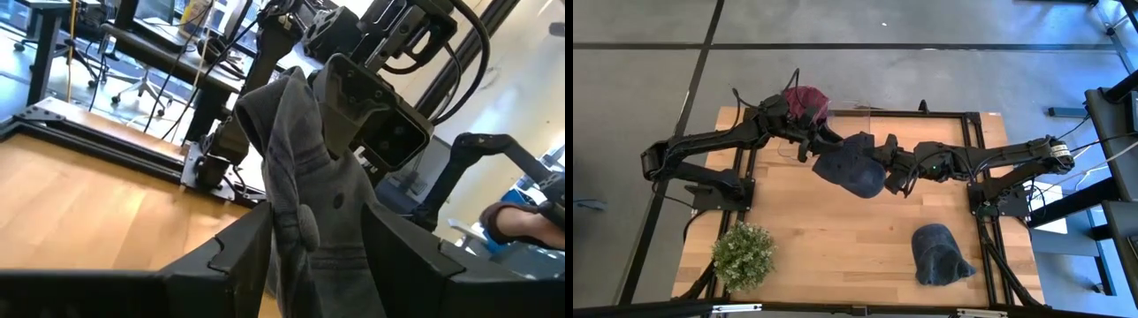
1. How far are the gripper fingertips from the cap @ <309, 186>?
Approximately 3.2 cm.
